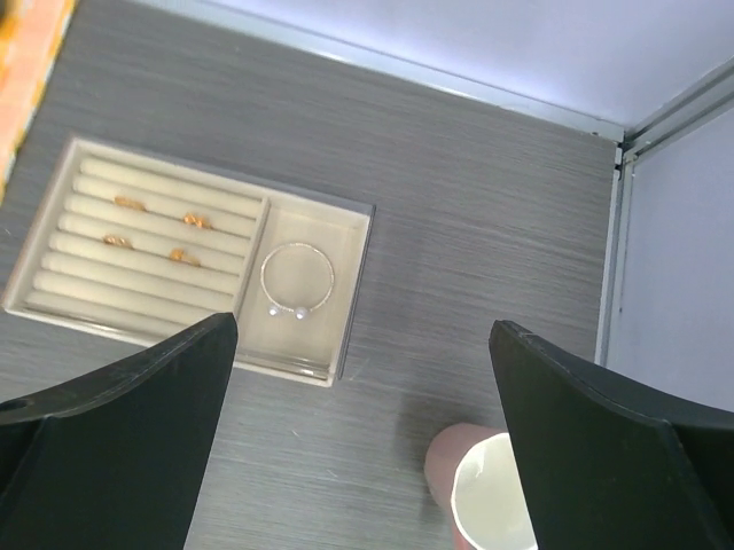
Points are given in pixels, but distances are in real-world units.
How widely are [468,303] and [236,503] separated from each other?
282mm

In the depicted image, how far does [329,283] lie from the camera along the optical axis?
0.357m

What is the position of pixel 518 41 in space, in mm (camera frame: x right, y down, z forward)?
(152, -236, 451)

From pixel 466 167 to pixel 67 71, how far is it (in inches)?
16.27

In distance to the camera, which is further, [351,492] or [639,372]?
[639,372]

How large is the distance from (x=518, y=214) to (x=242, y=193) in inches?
11.50

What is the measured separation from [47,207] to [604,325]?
512 mm

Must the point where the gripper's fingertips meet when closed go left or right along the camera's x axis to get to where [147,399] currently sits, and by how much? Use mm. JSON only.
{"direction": "left", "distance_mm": 43}

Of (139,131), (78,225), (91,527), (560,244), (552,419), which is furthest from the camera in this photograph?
(560,244)

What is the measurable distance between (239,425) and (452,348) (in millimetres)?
212

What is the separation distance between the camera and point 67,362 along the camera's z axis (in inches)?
15.27

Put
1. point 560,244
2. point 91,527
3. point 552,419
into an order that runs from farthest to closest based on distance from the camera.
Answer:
point 560,244 → point 552,419 → point 91,527

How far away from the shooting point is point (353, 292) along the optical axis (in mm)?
337

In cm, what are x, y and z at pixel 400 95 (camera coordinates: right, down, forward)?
(3.5, -19.5, 48.8)

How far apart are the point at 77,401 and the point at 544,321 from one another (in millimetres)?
450

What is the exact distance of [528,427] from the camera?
116mm

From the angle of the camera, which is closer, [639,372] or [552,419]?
[552,419]

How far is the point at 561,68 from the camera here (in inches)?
18.60

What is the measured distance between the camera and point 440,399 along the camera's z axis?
16.95 inches

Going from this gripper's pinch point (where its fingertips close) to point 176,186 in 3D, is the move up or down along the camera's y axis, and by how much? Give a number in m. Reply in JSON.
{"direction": "up", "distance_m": 0.085}

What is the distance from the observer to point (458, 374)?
43.8 centimetres

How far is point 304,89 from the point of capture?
0.473m

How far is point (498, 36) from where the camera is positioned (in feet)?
1.473

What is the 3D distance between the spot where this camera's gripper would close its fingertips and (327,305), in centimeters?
20.3

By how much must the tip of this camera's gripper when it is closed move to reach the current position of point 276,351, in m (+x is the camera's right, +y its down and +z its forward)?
(-0.066, 0.040, 0.188)

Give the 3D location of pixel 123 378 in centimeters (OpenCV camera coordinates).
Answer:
(-5.0, 2.1, 9.2)

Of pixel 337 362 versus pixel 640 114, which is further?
pixel 640 114
